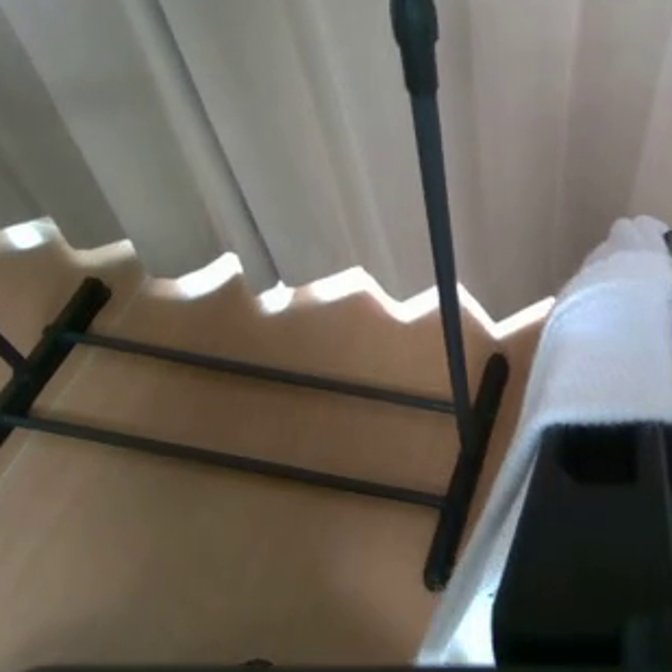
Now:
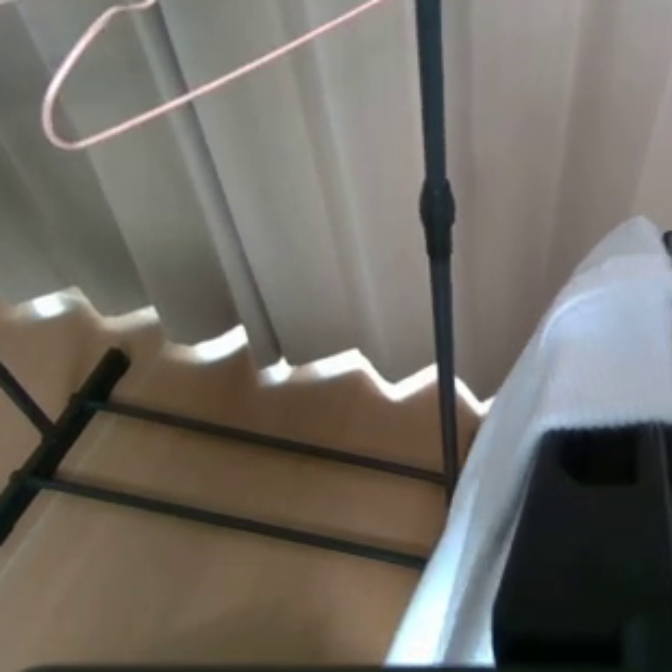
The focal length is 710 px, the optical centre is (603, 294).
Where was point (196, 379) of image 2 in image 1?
[185, 305]
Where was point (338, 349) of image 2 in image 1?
[341, 267]
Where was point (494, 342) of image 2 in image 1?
[509, 253]
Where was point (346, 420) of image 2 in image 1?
[351, 346]
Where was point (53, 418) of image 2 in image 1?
[24, 352]
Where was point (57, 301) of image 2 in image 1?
[31, 228]
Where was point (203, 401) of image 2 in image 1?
[193, 329]
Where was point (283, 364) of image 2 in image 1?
[281, 287]
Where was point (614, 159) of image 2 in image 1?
[643, 3]
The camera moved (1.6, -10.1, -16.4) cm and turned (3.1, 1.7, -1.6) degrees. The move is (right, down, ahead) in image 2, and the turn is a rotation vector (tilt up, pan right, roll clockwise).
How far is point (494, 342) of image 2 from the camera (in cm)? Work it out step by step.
Same point in image 1: (509, 253)
Lens distortion: small
With the camera's turn undone = (509, 253) rotated by (-3.1, -1.7, 1.6) degrees = (488, 288)
Parallax in y = 288 - 342 = -54 px
Pixels from centre = 288 - 294 = -6 px
Depth = (focal length · move down - pixels from centre · move ahead) / parallax = (710 · (-10.1) - (-6) · (-16.4)) / (-54) = (-7171 - 98.4) / (-54) = -7269.4 / (-54) = 134.6 cm
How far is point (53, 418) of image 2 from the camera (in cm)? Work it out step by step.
Same point in image 1: (24, 352)
Lens distortion: too large to triangulate
Depth by eye ≈ 133.6 cm
